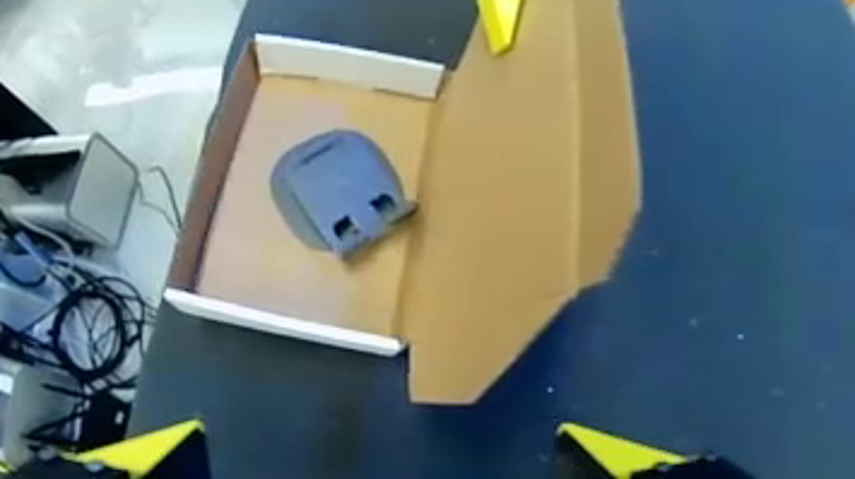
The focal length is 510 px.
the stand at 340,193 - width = 83mm
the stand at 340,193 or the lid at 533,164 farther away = the stand
